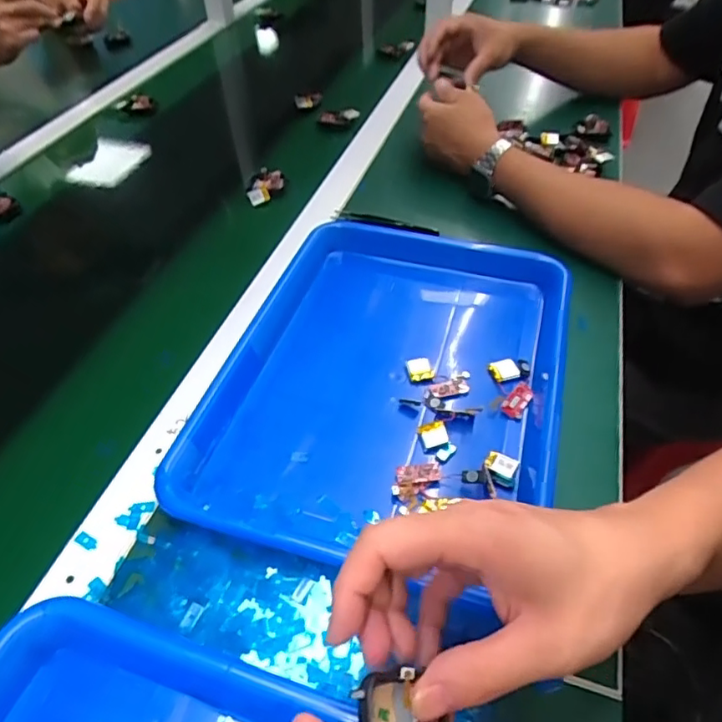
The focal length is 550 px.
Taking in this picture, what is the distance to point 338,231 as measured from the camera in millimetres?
541

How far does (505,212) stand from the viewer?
60.2 cm

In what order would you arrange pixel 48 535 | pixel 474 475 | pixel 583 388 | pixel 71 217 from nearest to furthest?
pixel 474 475 < pixel 583 388 < pixel 71 217 < pixel 48 535

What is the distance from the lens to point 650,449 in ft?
2.50

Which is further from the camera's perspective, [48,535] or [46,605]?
[48,535]

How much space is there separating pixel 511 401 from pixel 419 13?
103.8cm

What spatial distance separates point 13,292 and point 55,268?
0.10m

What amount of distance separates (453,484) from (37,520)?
1.36 metres

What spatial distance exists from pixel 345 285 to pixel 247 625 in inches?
13.37

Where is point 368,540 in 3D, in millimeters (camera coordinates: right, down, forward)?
(3, 74, 226)

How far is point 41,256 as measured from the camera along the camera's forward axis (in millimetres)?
1216

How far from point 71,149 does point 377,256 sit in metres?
0.70

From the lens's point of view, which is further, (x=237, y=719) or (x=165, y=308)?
(x=165, y=308)

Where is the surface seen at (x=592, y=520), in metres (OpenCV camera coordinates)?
(0.102, 0.070, 0.240)

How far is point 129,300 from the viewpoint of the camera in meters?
1.41

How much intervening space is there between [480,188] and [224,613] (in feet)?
1.65

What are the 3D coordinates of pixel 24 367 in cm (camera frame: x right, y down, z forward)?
(-79.3, 1.5, 129.0)

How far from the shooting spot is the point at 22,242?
117.9 centimetres

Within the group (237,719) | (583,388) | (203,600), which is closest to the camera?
(237,719)

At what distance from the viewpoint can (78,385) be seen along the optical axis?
4.596 feet

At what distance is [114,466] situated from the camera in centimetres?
150.5

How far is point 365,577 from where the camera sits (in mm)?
222
